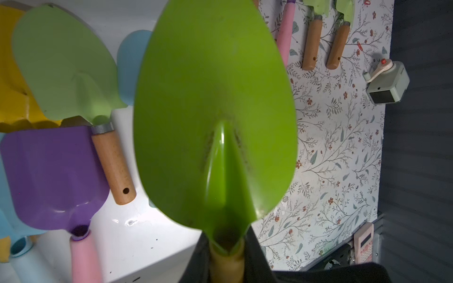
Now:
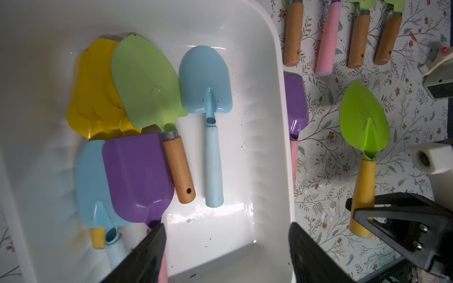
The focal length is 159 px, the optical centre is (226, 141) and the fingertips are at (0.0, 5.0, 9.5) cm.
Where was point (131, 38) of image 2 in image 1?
[44, 9]
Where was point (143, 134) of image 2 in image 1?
[65, 126]
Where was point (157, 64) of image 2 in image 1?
[85, 45]
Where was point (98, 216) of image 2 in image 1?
out of view
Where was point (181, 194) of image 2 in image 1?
[116, 194]
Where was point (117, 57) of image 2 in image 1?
[22, 30]
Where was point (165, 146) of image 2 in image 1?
[94, 141]
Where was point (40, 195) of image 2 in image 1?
out of view
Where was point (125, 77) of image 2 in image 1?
[33, 56]
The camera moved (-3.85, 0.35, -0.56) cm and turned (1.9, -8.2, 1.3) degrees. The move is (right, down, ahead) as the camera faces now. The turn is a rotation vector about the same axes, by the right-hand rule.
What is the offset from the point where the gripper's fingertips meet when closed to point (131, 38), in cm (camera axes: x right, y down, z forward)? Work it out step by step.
Same point in image 1: (44, 9)
Lens distortion: small
Corrected for the turn = (44, 9) rotated by (-1.9, 8.2, -1.3) degrees = (90, 37)
Disparity in x = 90 − 131 = -41 px
Pixels from centre = 90 − 226 = -136 px
Depth = (focal length × move right − pixels from centre × move ahead) ÷ disparity = (159 × (-3.85) − (-136) × (-0.56)) ÷ (-41) = (-612.15 − 76.16) ÷ (-41) = -688.31 ÷ (-41) = 16.8 cm
Right of the camera ≈ -10.1 cm
Down from the camera ≈ -10.2 cm
Offset = (right, down, depth) − fingertips = (-10.1, -10.2, 16.8) − (0.0, 5.0, 9.5) = (-10.1, -15.2, 7.3) cm
Between the fingers? no
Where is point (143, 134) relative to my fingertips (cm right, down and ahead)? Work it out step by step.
Same point in image 1: (65, 126)
Lens distortion: small
Corrected for the turn = (65, 126) rotated by (-1.9, 8.2, -1.3) degrees = (106, 136)
Disparity in x = 106 − 143 = -37 px
Pixels from centre = 106 − 226 = -120 px
Depth = (focal length × move right − pixels from centre × move ahead) ÷ disparity = (159 × (-3.85) − (-120) × (-0.56)) ÷ (-37) = (-612.15 − 67.2) ÷ (-37) = -679.35 ÷ (-37) = 18.4 cm
Right of the camera = (x − centre x) × depth ÷ focal length = (143 − 226) × 18.4 ÷ 159 = -9.6 cm
Down from the camera = (y − centre y) × depth ÷ focal length = (134 − 141) × 18.4 ÷ 159 = -0.8 cm
Offset = (right, down, depth) − fingertips = (-9.6, -0.8, 18.4) − (0.0, 5.0, 9.5) = (-9.6, -5.8, 8.9) cm
Between the fingers? no
